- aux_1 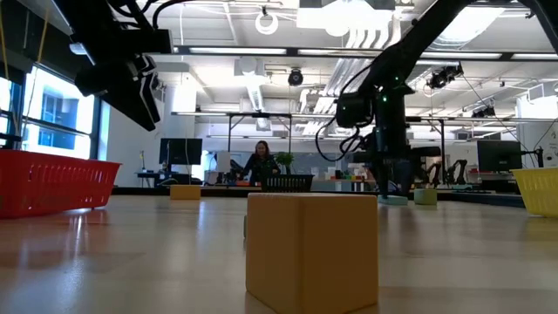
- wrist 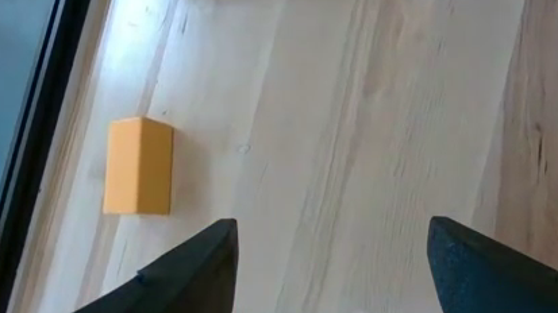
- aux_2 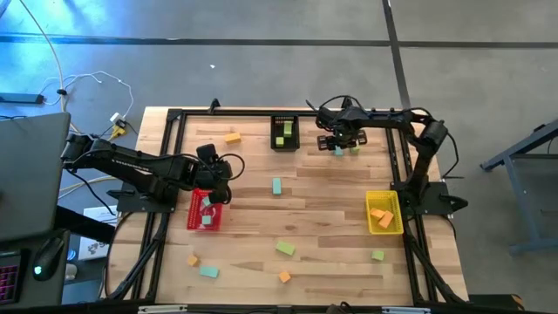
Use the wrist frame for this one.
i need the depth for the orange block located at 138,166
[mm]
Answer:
272 mm
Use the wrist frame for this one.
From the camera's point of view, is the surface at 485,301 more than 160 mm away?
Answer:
no
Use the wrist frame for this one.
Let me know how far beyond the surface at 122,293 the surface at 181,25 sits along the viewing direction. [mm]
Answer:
244 mm
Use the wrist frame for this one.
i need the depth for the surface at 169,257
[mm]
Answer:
83 mm
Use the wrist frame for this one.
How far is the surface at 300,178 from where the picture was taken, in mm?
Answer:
249 mm
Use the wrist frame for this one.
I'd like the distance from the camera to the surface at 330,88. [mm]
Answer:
248 mm
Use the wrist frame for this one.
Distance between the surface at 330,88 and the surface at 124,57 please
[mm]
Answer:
172 mm
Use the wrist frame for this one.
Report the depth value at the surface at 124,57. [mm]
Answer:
334 mm
